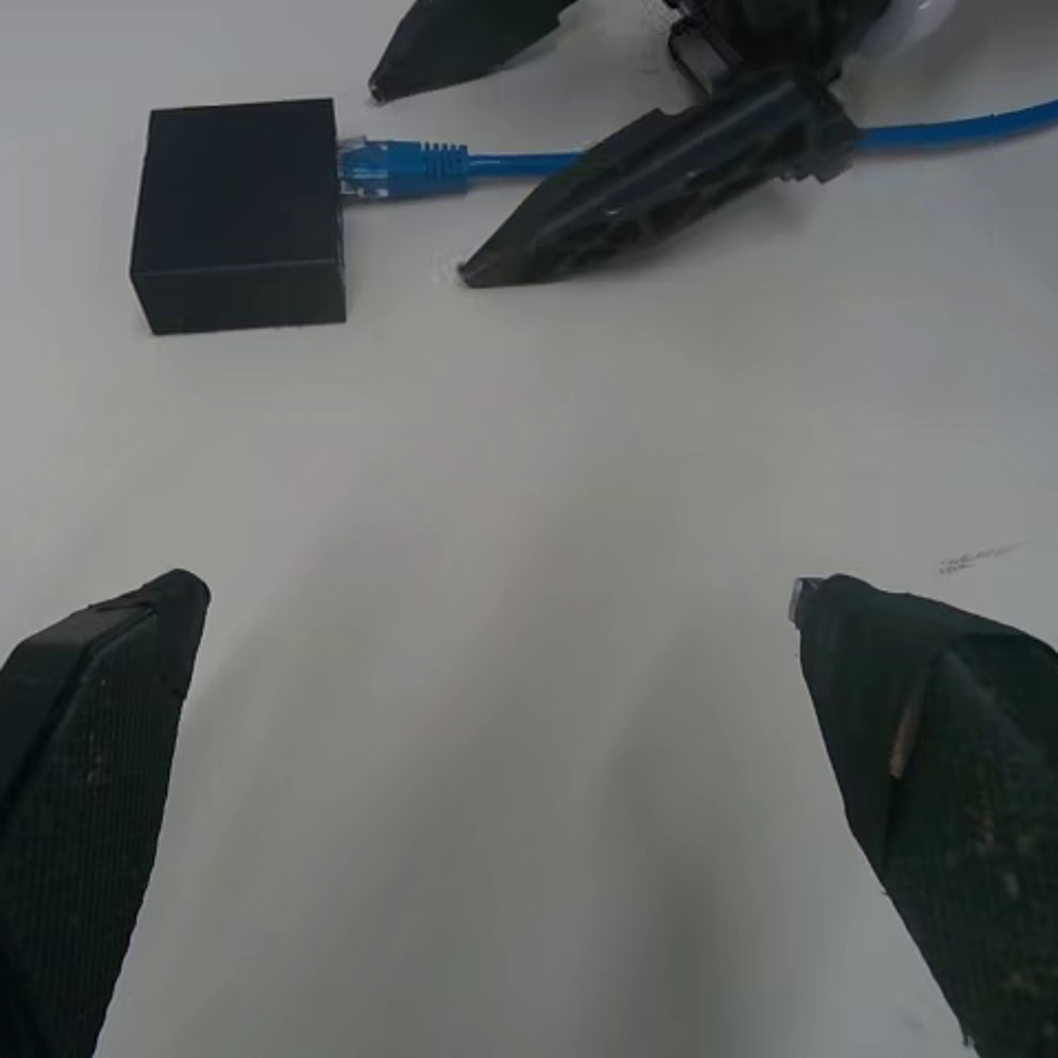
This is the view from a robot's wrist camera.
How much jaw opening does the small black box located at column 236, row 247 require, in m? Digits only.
0.04
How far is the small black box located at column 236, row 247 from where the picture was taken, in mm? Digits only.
180
